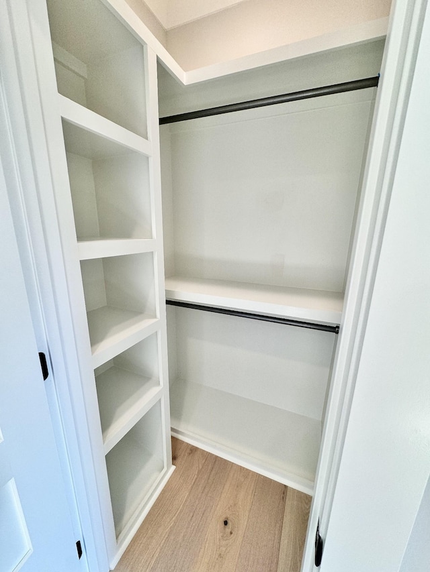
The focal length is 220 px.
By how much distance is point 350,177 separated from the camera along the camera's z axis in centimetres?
116

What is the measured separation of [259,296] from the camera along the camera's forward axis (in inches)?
45.2

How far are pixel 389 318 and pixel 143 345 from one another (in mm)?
1037

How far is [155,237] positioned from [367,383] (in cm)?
89

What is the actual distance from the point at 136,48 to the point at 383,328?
1.23 metres

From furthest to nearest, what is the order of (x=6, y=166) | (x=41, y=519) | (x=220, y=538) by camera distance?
1. (x=220, y=538)
2. (x=41, y=519)
3. (x=6, y=166)

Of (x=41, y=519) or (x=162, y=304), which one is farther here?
(x=162, y=304)

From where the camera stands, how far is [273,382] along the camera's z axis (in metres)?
1.61

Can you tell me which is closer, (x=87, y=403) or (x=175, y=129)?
(x=87, y=403)

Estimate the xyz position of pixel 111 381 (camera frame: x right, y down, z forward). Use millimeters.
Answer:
(-559, 517, 1208)

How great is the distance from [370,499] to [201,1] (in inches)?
84.9

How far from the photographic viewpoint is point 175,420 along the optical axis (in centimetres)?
159

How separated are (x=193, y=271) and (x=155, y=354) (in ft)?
2.22

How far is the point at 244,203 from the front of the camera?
1.39 meters

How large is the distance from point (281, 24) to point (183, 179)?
0.88 metres

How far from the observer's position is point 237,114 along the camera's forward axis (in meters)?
1.29

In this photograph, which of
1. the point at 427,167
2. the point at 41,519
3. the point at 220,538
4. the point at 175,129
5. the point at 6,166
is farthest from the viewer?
the point at 175,129

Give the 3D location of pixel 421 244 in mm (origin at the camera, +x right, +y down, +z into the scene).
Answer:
(373, -75, 402)

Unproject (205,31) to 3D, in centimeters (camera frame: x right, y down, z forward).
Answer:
(-5, -142, 124)

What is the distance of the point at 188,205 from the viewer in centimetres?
153

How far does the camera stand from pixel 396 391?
446mm

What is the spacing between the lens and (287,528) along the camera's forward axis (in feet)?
3.42

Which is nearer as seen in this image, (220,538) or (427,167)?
(427,167)
